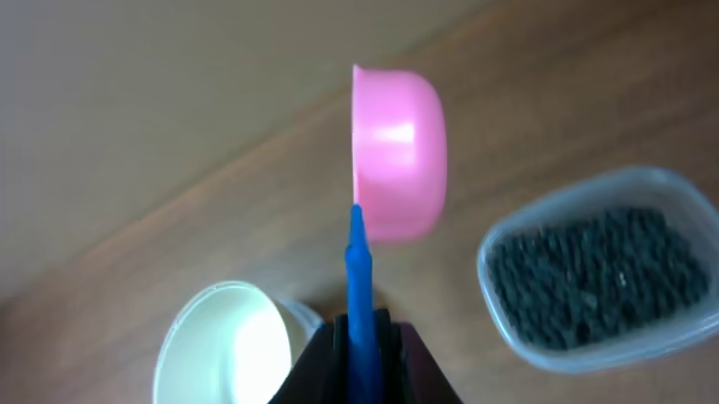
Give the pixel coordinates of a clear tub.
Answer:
(497,309)

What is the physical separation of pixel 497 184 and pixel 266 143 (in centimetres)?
34.7

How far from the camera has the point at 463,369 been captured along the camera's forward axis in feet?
1.182

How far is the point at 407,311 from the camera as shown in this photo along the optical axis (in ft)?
1.325

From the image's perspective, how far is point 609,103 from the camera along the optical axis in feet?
1.239

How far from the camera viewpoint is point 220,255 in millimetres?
561

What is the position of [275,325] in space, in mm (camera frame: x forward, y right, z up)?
(423, -89, -131)

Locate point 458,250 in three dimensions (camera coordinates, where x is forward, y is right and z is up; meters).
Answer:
(0.401, 0.101, -0.049)

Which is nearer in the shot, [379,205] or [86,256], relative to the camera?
[379,205]

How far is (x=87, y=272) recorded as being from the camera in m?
0.709

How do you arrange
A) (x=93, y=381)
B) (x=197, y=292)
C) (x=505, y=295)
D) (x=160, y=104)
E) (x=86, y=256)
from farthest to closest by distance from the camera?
(x=86, y=256), (x=93, y=381), (x=197, y=292), (x=160, y=104), (x=505, y=295)

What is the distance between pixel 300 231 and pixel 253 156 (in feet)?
0.544

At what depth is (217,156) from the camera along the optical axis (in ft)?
2.008

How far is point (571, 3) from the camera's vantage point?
43.4 centimetres

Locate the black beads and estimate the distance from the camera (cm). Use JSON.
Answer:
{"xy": [593, 276], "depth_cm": 29.4}

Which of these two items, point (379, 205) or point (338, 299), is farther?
point (338, 299)

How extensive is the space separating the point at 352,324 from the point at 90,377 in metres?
0.702

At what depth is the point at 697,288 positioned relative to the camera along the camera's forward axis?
0.270m

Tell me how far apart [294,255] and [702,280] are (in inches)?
15.49

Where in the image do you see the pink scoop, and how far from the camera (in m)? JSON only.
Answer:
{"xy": [401, 154], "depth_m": 0.133}
